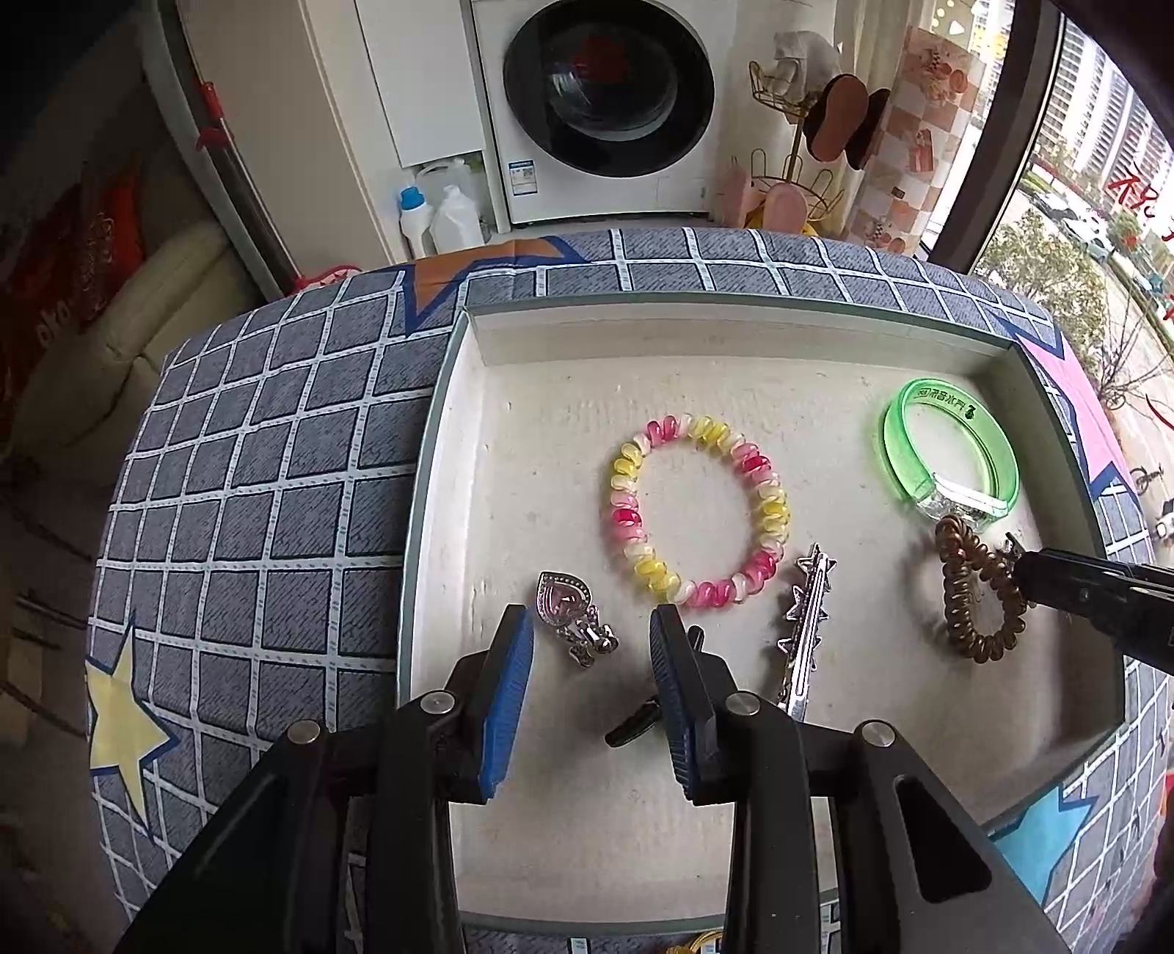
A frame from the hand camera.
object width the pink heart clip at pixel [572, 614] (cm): 1.6
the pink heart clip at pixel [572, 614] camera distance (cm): 14.1
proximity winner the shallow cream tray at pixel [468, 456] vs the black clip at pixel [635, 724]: black clip
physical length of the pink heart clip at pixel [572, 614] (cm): 3.3
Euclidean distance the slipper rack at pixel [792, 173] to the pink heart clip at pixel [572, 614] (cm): 131.0
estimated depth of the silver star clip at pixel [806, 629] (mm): 132
